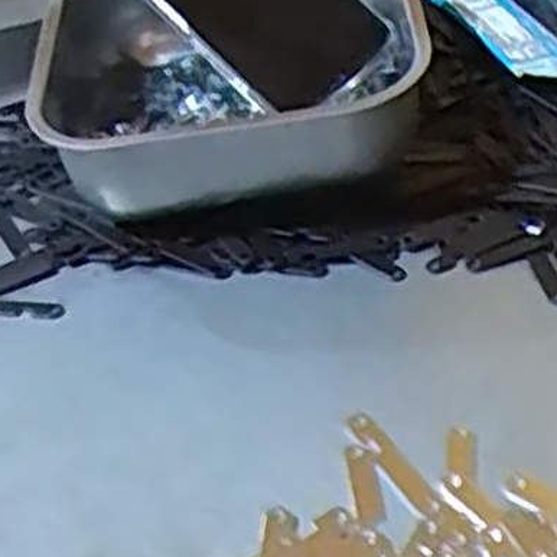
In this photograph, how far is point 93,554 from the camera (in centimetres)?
40.5

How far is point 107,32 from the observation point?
1.946 ft

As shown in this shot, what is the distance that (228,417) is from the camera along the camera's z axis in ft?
1.431

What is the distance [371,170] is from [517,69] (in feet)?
0.344

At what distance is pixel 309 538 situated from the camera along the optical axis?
394 mm

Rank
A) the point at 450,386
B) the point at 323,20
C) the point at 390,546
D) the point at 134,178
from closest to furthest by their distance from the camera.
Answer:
1. the point at 390,546
2. the point at 450,386
3. the point at 134,178
4. the point at 323,20

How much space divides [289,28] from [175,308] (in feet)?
0.562

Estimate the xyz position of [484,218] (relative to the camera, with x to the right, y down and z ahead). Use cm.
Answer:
(9.3, -2.7, 50.7)

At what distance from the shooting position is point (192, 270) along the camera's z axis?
0.506 metres

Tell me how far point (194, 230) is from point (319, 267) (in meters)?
0.060

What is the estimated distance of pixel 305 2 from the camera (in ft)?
1.857

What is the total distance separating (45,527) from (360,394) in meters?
0.126

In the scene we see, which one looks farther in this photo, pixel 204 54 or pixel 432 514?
pixel 204 54

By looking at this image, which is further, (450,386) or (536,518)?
(450,386)

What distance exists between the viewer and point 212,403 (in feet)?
1.455

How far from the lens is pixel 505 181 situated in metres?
0.519

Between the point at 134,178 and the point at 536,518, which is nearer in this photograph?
the point at 536,518

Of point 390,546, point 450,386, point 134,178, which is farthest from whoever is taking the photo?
point 134,178

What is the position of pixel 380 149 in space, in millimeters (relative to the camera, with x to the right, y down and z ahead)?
(45, -57, 498)

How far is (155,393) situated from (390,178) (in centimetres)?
15.0

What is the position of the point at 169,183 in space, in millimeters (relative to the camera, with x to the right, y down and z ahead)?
(-47, -41, 492)

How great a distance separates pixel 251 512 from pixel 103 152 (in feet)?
0.536

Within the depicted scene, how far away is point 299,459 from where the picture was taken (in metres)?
0.417
